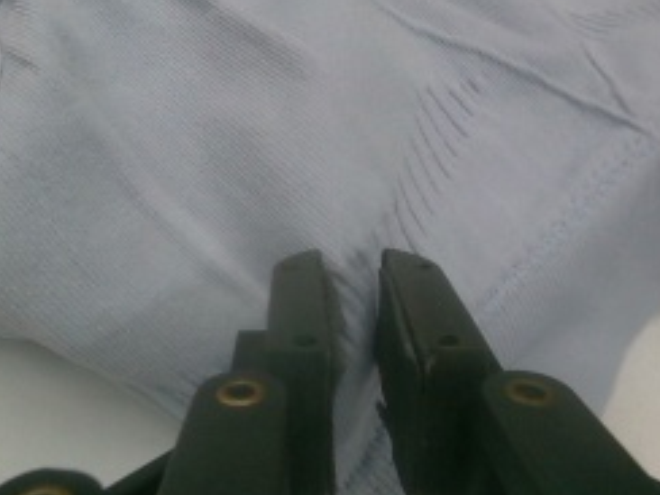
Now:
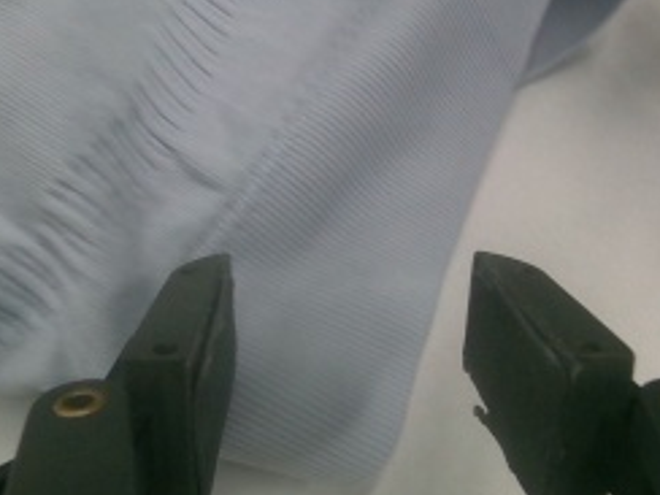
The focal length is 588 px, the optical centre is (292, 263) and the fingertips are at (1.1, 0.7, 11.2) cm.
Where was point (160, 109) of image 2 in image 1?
[411, 204]
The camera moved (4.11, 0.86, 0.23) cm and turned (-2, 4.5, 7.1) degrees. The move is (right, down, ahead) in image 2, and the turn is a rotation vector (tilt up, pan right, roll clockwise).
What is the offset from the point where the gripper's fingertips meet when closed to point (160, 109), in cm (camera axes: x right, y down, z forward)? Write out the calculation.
Match in image 1: (411, 204)
Lens distortion: small
With the camera's turn undone = (411, 204) rotated by (2, -4.5, -7.1) degrees = (355, 173)
Shift in x = 355 - 160 = 195 px
Pixels from centre = 355 - 292 = 63 px
Depth = (focal length * move right - pixels from centre * move ahead) / shift = (588 * 4.11 - 63 * 0.23) / 195 = (2416.68 - 14.49) / 195 = 2402.19 / 195 = 12.3 cm
Right of the camera = (x - centre x) * depth / focal length = (160 - 292) * 12.3 / 588 = -2.8 cm
Down from the camera = (y - centre y) * depth / focal length = (109 - 263) * 12.3 / 588 = -3.2 cm
Offset = (right, down, depth) - fingertips = (-2.8, -3.2, 12.3) - (1.1, 0.7, 11.2) = (-3.9, -3.9, 1.1) cm
Between the fingers? no
